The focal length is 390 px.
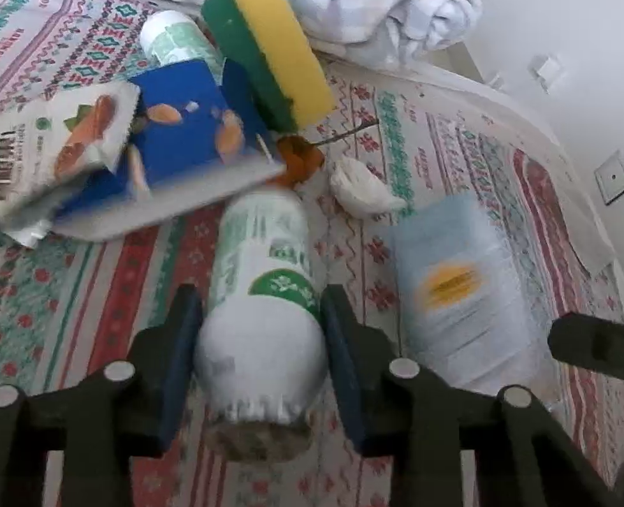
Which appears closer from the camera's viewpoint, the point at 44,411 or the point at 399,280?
the point at 44,411

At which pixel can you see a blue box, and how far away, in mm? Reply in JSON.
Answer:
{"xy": [187, 142], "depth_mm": 152}

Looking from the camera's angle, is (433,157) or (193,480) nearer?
(193,480)

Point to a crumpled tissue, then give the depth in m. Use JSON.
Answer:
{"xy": [362, 187], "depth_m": 0.222}

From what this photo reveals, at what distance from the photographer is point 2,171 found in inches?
5.22

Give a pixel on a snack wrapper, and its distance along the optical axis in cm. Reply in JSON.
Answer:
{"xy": [53, 148], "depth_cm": 13.9}

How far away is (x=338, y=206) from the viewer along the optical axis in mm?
226

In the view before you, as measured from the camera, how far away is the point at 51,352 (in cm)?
12.6

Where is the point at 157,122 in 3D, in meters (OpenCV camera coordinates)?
(-0.064, -0.054, 0.149)

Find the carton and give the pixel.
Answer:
(461,289)

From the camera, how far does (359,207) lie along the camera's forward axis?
0.716ft

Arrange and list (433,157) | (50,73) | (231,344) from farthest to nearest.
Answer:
(433,157) > (50,73) > (231,344)

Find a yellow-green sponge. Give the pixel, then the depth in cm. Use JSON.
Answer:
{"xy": [270, 46], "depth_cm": 16.4}

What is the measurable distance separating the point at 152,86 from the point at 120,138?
0.036 meters

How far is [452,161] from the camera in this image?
302 mm

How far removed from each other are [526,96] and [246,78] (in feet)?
3.482

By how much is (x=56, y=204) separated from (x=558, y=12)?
1245 mm

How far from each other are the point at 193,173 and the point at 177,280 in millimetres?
48

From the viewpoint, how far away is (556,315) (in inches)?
10.68

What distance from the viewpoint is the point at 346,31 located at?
25.2 centimetres

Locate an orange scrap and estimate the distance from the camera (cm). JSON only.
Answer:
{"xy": [302, 161], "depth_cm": 21.3}

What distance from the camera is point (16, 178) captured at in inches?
5.24

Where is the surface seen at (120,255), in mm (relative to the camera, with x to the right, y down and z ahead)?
(-83, 3, 158)
